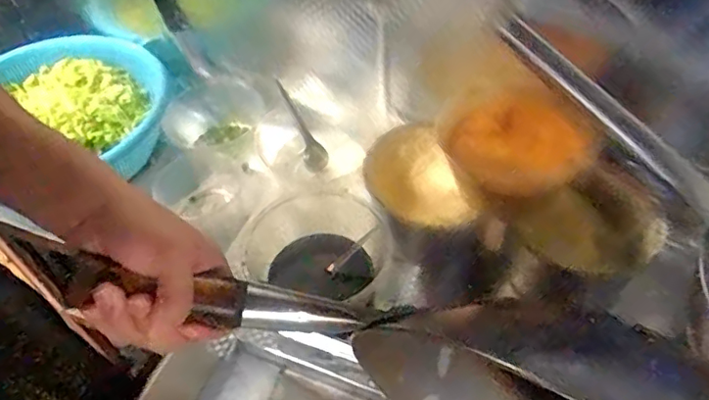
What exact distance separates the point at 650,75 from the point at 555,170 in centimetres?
20.9

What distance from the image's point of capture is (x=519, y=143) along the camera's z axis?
65.8 cm

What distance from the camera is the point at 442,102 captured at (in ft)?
2.371

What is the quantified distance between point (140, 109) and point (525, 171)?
0.595m

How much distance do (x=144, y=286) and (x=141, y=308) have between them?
0.55 inches

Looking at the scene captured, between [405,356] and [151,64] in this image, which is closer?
[405,356]

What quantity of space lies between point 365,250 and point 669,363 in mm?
348

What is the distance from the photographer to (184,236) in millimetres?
379

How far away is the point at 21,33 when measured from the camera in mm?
949

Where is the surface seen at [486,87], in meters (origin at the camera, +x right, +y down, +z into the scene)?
(0.159, -0.135, 0.662)

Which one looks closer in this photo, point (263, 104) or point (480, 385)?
point (480, 385)

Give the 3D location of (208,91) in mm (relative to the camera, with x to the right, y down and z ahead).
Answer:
(-236, -174, 884)

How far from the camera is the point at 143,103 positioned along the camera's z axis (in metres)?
0.875

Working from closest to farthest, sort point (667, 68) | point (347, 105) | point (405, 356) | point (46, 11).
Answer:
1. point (405, 356)
2. point (667, 68)
3. point (347, 105)
4. point (46, 11)

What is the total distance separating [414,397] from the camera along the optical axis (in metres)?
0.577

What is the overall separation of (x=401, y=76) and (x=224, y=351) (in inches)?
16.95

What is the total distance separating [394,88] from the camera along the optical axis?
77.4 cm

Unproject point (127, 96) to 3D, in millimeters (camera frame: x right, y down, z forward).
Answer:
(-362, -165, 875)

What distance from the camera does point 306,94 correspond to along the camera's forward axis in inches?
33.26

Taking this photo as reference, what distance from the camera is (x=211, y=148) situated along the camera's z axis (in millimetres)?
853

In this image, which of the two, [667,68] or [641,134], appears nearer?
[641,134]

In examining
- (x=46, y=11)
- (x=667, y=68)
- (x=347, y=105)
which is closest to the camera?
(x=667, y=68)

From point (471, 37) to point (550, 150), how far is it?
16.4 cm
